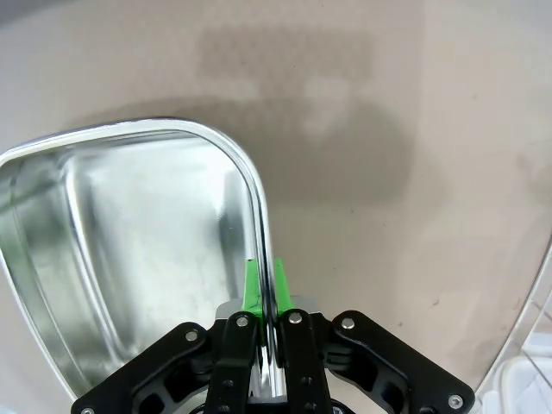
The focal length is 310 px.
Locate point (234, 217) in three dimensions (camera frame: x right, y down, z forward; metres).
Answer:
(-0.021, 0.002, 0.158)

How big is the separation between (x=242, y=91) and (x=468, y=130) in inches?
4.51

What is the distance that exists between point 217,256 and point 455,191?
13.3 cm

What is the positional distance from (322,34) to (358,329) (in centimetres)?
12.2

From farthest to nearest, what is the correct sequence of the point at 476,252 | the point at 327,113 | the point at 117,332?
the point at 117,332
the point at 476,252
the point at 327,113

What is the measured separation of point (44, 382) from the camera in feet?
0.761

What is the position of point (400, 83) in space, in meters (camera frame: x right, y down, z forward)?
(0.058, -0.061, 0.130)

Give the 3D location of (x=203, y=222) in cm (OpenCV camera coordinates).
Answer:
(-3.7, 0.4, 15.9)

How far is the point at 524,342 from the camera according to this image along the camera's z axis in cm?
18.3

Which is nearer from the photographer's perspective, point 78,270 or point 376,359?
point 376,359

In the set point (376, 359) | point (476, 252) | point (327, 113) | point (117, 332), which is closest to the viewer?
point (376, 359)

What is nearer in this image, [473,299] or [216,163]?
[216,163]

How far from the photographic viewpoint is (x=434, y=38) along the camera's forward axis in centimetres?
12.0

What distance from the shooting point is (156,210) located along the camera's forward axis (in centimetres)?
15.8

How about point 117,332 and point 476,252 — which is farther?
point 117,332

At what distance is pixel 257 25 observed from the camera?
12.3 cm

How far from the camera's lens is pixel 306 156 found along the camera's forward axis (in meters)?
0.145

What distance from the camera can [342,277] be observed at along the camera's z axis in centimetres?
16.7

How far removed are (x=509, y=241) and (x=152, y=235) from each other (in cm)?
21.4

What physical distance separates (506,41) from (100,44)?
0.213 metres

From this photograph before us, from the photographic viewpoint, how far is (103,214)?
159 mm

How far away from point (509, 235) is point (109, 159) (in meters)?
0.236

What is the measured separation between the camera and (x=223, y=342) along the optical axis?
93mm
